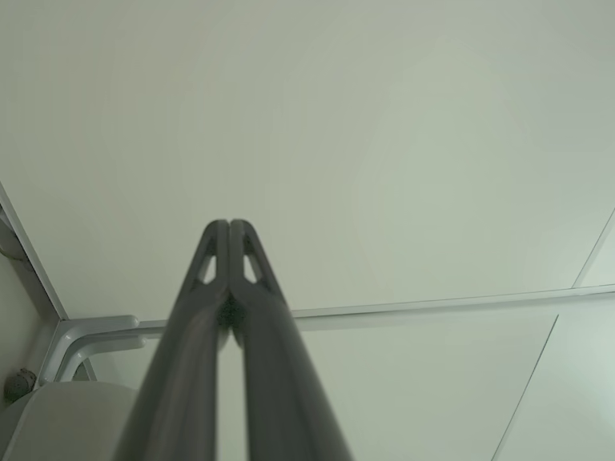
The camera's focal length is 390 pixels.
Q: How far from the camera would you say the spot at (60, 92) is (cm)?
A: approx. 54.4 centimeters
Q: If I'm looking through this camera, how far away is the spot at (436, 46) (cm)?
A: approx. 60.9 centimeters
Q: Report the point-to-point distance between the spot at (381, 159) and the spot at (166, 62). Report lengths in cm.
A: approx. 39.6 centimeters
